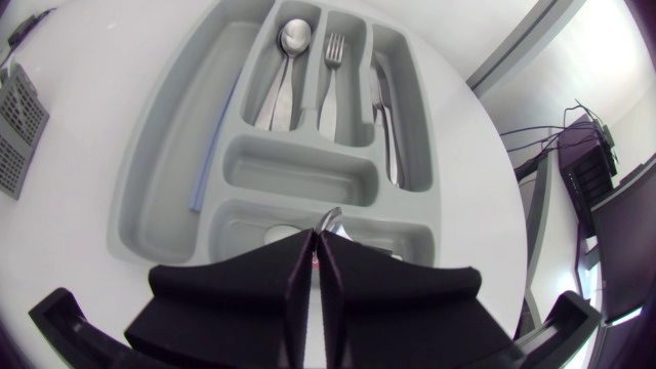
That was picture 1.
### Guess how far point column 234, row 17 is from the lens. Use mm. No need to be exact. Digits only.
277

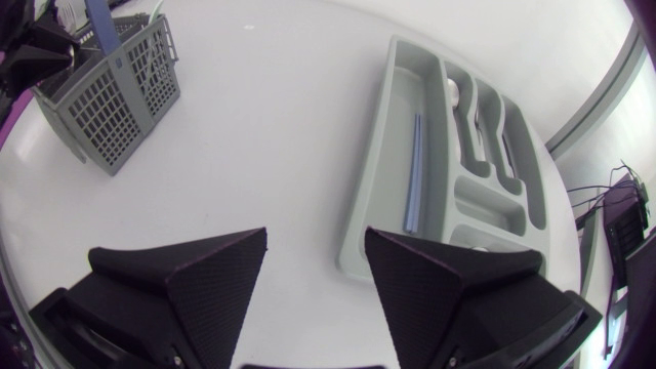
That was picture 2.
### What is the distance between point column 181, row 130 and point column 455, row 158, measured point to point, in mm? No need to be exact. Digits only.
298

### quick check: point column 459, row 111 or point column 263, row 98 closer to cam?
point column 263, row 98

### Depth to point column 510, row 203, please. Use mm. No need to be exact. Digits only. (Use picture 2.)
202

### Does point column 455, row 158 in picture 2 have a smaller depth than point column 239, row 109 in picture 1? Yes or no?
No.

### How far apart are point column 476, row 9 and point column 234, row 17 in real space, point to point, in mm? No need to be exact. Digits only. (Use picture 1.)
607

